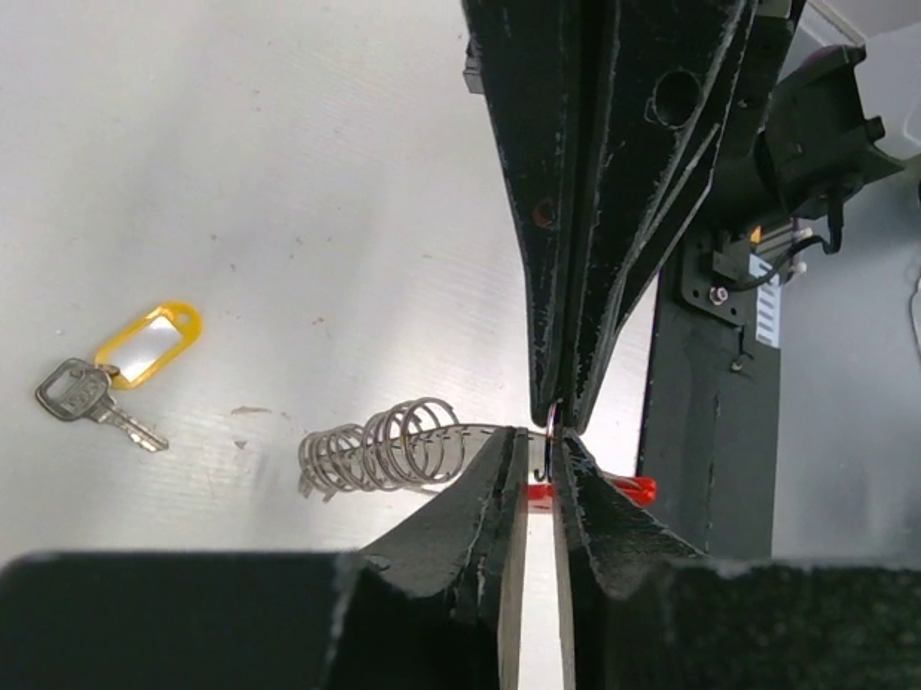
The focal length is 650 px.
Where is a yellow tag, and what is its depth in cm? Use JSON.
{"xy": [148, 344], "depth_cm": 28.7}
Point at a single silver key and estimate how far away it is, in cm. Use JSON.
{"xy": [85, 394], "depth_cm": 27.0}
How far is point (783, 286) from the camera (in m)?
0.542
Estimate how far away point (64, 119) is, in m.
0.287
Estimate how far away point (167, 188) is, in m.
0.304
